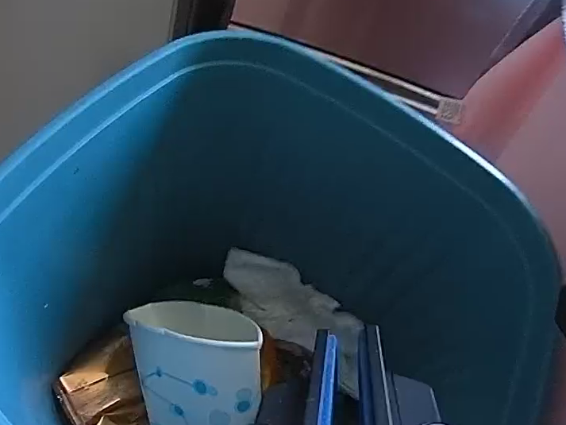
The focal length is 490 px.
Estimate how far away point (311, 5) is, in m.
0.546
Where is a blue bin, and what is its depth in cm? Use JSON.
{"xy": [221, 142], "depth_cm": 22.3}
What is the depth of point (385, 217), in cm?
23.3
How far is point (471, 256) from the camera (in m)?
0.218
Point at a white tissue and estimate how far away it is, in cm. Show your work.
Position in the image: (274, 293)
Endpoints: (280, 338), (318, 290)
Span in pixels = √((318 − 280)² + (338 − 290)²) = 61 px
Physical span ≈ 3.7 cm
Distance from the camera = focal length × physical span / span in pixels = 490 × 3.7 / 61 = 29.7 cm
